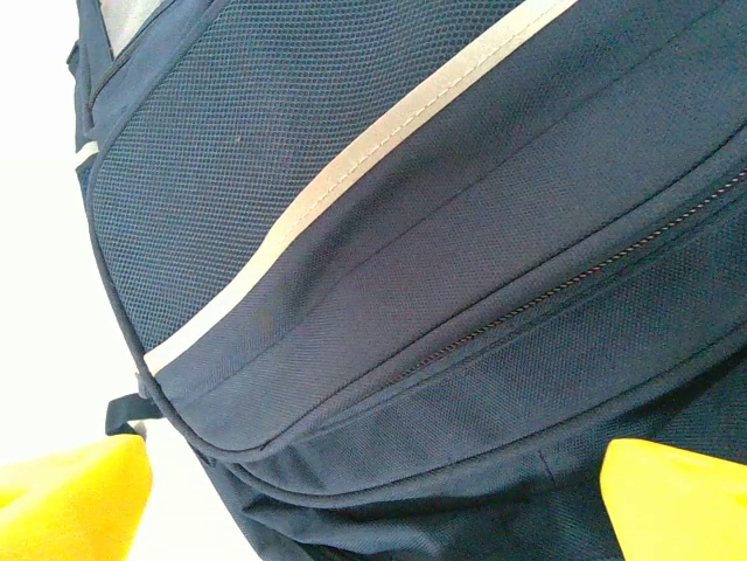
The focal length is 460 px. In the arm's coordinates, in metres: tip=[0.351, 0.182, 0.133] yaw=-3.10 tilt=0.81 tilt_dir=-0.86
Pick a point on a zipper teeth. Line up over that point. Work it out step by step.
Zipper teeth: pixel (626, 251)
Where the gripper would land: (467, 427)
Error right in the picture ~ 0.045 m
Error up in the picture ~ 0.045 m
Picture right, in the arm's axes = (cos(yaw), sin(yaw)) = (cos(-3.10), sin(-3.10)) = (-0.999, -0.042)
Picture up, in the arm's axes = (-sin(yaw), cos(yaw)) = (0.042, -0.999)
Move = error right * picture right + error up * picture up = 0.045 * (-0.999, -0.042) + 0.045 * (0.042, -0.999) = (-0.043, -0.047) m
Target = tip + move = (0.351, 0.182) + (-0.043, -0.047) = (0.308, 0.135) m
Distance to move = sqrt((-0.043)**2 + (-0.047)**2) = 0.064 m
Lined up before moving (within 0.02 m)? 0.064 >= 0.02, so no
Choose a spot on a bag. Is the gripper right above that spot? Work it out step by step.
Bag: pixel (418, 246)
Where the gripper would land: (467, 427)
Error right in the picture ~ -0.004 m
Error up in the picture ~ 0.050 m
Picture right, in the arm's axes = (cos(yaw), sin(yaw)) = (cos(-3.10), sin(-3.10)) = (-0.999, -0.042)
Picture up, in the arm's axes = (-sin(yaw), cos(yaw)) = (0.042, -0.999)
Move = error right * picture right + error up * picture up = -0.004 * (-0.999, -0.042) + 0.050 * (0.042, -0.999) = (0.006, -0.050) m
Target = tip + move = (0.351, 0.182) + (0.006, -0.050) = (0.357, 0.132) m
Distance to move = sqrt(0.006**2 + (-0.050)**2) = 0.050 m
Lined up (within 0.02 m)? 0.050 >= 0.02, so no
